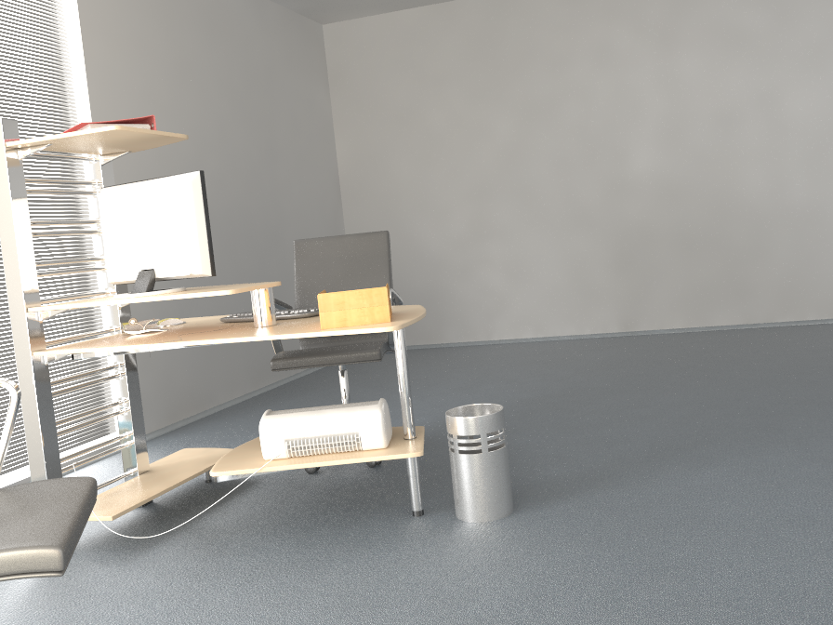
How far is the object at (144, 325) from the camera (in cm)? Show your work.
Endpoints: (122, 331), (166, 327)
Real size ≈ 17.3 cm
Apparent size = sqrt((166 - 122)^2 + (331 - 327)^2) = 44 px
Focal length ≈ 820 px
Depth = focal length * real size / apparent size = 820 * 17.3 / 44 = 322.4 cm
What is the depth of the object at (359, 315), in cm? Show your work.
Endpoints: (320, 321), (391, 313)
Real size ≈ 24.5 cm
Apparent size = sqrt((391 - 320)^2 + (321 - 313)^2) = 71 px
Depth = focal length * real size / apparent size = 820 * 24.5 / 71 = 283.0 cm
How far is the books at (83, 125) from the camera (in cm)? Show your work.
Endpoints: (62, 132), (156, 129)
Real size ≈ 35.1 cm
Apparent size = sqrt((156 - 62)^2 + (132 - 129)^2) = 94 px
Depth = focal length * real size / apparent size = 820 * 35.1 / 94 = 306.2 cm
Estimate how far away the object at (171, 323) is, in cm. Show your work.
Endpoints: (156, 324), (185, 320)
Real size ≈ 12.4 cm
Apparent size = sqrt((185 - 156)^2 + (324 - 320)^2) = 29 px
Depth = focal length * real size / apparent size = 820 * 12.4 / 29 = 350.6 cm
